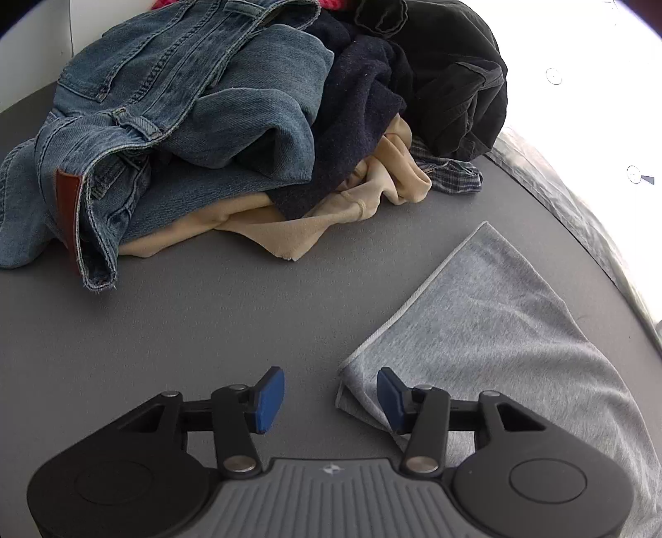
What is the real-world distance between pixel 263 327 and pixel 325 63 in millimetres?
206

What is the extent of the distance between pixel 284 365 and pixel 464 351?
0.425 feet

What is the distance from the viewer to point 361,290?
0.748 ft

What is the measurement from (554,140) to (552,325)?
13.69 inches

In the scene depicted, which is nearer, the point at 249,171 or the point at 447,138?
the point at 249,171

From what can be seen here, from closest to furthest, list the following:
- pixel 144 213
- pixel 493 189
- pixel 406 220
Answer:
1. pixel 144 213
2. pixel 406 220
3. pixel 493 189

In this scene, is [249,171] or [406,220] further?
[406,220]

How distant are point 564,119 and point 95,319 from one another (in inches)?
24.31

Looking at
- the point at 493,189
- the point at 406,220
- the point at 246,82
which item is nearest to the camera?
the point at 246,82

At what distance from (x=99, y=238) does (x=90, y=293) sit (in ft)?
0.21

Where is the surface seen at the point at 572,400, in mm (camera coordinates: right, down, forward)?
(205, 83, 192)

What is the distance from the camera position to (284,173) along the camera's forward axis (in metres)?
0.20

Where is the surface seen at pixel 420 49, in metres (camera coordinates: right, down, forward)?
(0.104, -0.296, 0.257)

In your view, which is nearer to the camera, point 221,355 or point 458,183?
point 221,355

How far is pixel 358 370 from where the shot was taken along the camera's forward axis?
0.608ft

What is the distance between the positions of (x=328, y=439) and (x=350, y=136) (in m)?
0.22

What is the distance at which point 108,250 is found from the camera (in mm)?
151

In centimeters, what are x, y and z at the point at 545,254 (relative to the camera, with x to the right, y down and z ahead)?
(26.6, -6.1, 31.2)

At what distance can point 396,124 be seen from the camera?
0.27 m

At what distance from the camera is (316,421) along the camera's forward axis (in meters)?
0.17

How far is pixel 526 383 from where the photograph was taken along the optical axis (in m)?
0.18

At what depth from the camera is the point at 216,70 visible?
160 mm

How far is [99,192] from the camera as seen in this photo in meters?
0.16
